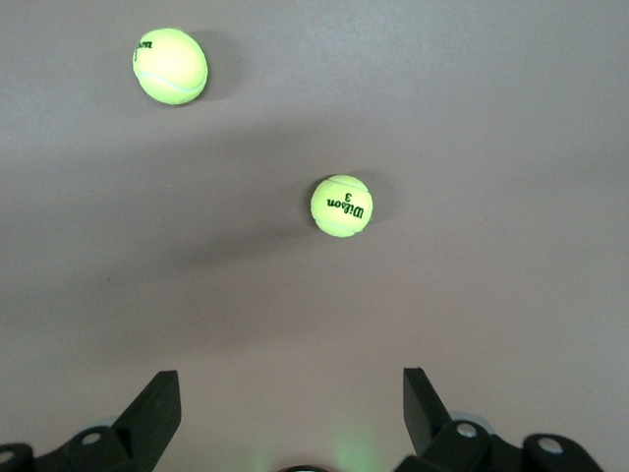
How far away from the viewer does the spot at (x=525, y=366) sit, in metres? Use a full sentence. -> The z-distance from the camera to the spot at (x=525, y=366) is 0.559 m.
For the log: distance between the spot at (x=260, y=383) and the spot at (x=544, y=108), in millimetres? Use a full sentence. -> The vector from the spot at (x=260, y=383) to the spot at (x=544, y=108) has a length of 511 mm.
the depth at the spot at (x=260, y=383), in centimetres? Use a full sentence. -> The range from the camera to the spot at (x=260, y=383) is 55.6 cm.
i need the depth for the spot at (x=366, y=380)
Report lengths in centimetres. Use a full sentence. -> The spot at (x=366, y=380) appears at a camera distance of 55.9 cm.
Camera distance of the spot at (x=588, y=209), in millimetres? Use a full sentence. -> The camera is separated from the spot at (x=588, y=209) by 469 mm.
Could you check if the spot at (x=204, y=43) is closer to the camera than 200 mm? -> No.
